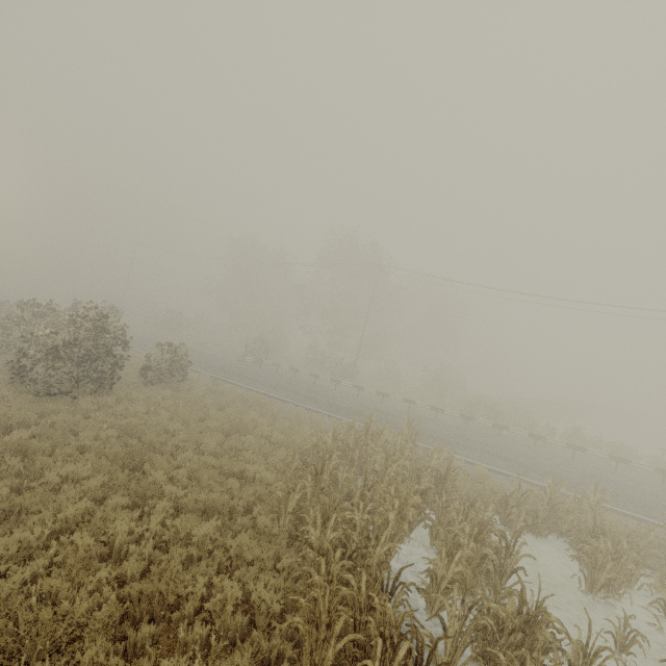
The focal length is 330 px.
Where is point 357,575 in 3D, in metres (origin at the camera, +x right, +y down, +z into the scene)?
(0.41, 4.10, 5.62)

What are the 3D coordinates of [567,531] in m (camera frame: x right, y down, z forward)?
(7.52, 6.35, 10.67)

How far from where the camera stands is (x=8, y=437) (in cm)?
886

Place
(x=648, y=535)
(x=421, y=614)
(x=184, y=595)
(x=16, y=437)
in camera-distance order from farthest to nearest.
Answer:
1. (x=648, y=535)
2. (x=16, y=437)
3. (x=421, y=614)
4. (x=184, y=595)

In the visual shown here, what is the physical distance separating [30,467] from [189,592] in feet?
18.4

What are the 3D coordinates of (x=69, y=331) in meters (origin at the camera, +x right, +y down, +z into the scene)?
(-10.86, -0.06, 13.71)

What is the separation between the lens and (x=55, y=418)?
33.8 ft

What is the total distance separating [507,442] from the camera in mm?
19781

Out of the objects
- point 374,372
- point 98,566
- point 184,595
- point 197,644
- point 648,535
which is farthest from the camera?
point 374,372

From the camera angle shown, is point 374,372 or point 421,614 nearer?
point 421,614

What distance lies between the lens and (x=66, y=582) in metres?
5.15

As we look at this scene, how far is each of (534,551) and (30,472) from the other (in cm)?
1410

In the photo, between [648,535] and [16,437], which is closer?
[16,437]

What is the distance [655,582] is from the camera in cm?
858

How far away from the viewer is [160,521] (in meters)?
7.05

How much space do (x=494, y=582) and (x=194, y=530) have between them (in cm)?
641

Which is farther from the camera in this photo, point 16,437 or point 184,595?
point 16,437

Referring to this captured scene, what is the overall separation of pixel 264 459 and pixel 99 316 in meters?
8.38

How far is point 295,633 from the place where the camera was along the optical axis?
16.6ft

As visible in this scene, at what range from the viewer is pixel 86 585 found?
16.8 ft

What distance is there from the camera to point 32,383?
13.2m

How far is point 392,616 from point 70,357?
14305 millimetres
